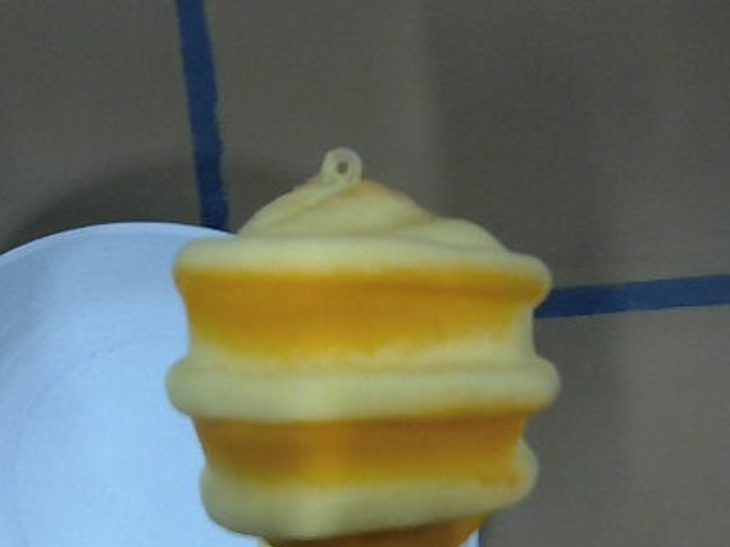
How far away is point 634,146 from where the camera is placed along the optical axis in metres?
0.270

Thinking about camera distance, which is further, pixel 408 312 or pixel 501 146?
pixel 501 146

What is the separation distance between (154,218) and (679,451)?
193mm

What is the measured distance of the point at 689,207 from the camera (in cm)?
27.4

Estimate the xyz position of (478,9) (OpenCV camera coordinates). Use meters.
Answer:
(0.034, -0.081, 0.261)

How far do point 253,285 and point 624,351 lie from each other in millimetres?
199

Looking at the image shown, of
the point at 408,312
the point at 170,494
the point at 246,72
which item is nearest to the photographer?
the point at 408,312

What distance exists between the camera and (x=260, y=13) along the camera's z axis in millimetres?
259

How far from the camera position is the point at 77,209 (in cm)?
26.8

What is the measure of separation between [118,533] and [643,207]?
0.209 metres

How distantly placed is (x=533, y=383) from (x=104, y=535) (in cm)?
21.3

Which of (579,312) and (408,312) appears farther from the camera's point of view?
(579,312)

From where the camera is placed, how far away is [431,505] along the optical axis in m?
0.116

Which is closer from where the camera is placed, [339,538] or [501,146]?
[339,538]

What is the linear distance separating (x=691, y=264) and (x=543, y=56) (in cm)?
8.2

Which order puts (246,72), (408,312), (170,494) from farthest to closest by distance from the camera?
(170,494)
(246,72)
(408,312)

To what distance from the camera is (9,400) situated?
0.904ft

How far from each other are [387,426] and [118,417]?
0.190 metres

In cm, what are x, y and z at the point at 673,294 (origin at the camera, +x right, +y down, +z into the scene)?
(10.0, 0.7, 27.8)

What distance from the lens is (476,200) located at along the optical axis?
271 mm

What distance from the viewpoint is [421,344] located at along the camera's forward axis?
0.380 feet

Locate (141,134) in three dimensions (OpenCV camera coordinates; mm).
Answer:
(-72, -45, 264)

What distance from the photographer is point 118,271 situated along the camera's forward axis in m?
0.261
